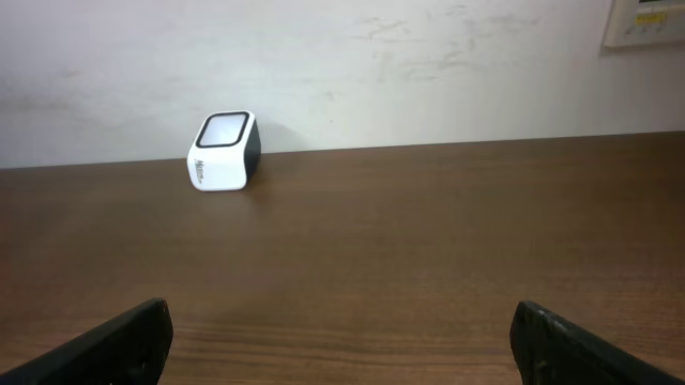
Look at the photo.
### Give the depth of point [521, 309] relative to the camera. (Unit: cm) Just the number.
9.1

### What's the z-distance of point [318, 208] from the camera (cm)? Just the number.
46.4

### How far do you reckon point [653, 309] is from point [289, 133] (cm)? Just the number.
53.3

